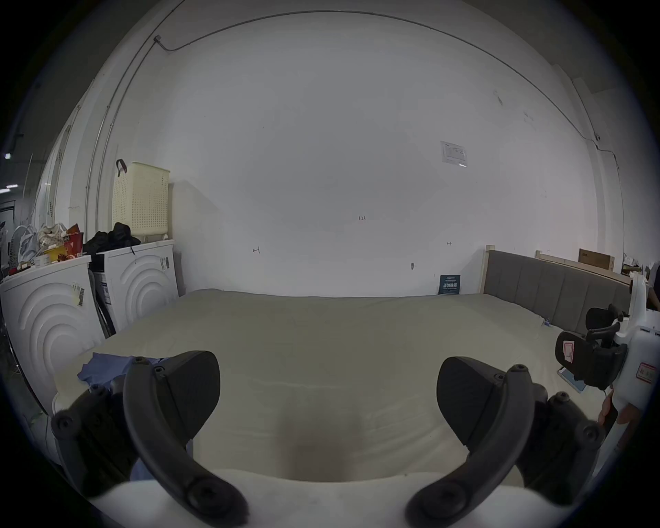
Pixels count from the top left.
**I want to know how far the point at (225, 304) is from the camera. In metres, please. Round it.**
0.93 m

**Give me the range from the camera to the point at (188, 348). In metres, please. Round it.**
0.51 m

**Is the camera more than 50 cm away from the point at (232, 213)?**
yes

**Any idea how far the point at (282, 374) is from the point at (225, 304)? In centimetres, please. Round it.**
64 cm

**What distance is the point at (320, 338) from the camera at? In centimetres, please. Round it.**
66 cm

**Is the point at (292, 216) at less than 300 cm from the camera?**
yes

